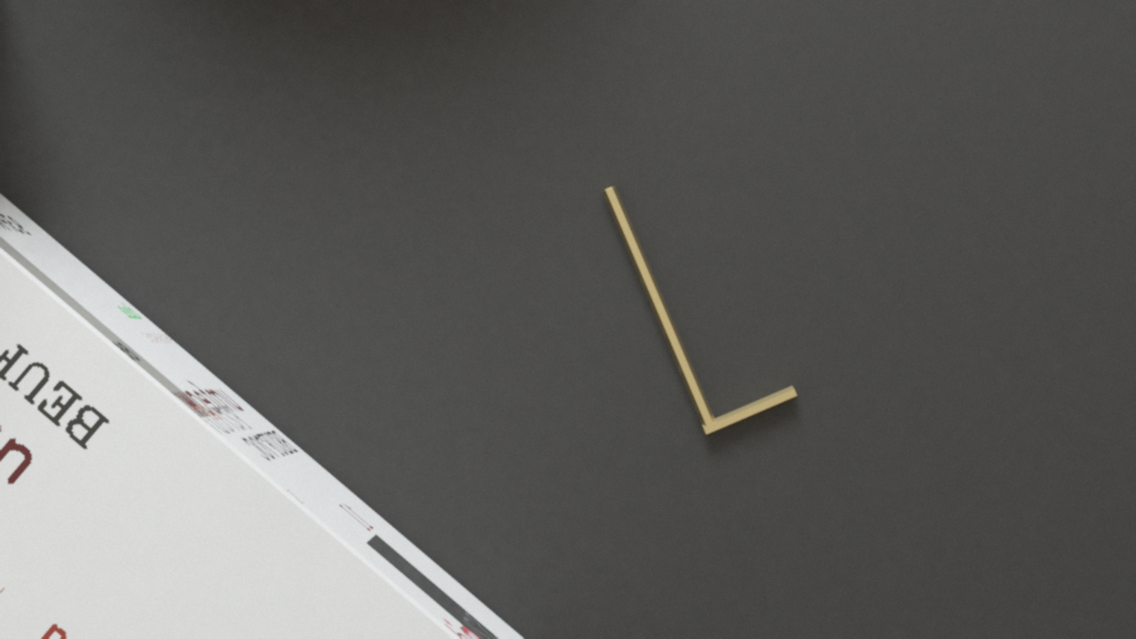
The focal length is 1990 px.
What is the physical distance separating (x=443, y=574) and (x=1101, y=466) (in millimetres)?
168

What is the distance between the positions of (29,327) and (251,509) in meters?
0.062

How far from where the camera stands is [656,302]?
1.639 ft

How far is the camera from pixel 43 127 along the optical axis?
50.4cm

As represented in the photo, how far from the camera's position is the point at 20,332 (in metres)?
0.427

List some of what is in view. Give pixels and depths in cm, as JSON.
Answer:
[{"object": "hex key", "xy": [675, 340], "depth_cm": 49.9}]

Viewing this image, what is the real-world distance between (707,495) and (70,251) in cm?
17.2

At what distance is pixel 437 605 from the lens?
1.455 feet

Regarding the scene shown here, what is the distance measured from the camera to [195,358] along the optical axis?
503mm

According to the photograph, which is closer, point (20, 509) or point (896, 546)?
point (20, 509)

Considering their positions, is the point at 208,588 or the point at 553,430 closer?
the point at 208,588

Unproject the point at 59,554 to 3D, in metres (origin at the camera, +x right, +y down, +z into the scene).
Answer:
(-0.109, 0.050, 0.426)

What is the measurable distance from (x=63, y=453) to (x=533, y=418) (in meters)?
0.125

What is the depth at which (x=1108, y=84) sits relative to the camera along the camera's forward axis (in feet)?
1.654

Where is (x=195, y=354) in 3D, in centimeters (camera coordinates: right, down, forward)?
(-9.4, 0.9, 50.3)

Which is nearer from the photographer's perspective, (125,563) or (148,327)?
(125,563)

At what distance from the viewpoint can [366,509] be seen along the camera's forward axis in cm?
49.3

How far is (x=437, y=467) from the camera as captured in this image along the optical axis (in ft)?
1.647
